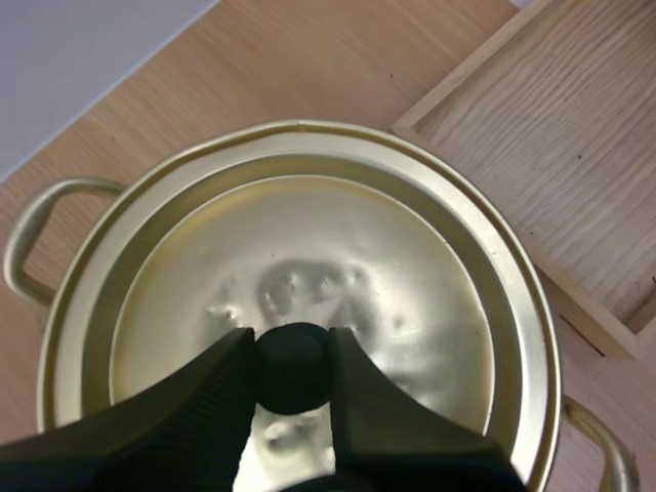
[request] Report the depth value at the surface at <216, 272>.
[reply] roughly 0.145 meters
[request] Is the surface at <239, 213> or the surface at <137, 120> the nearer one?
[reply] the surface at <239, 213>
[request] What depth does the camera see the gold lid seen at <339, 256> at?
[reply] roughly 0.144 meters
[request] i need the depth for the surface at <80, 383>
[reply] roughly 0.135 meters
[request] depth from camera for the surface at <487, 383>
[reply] roughly 0.135 meters
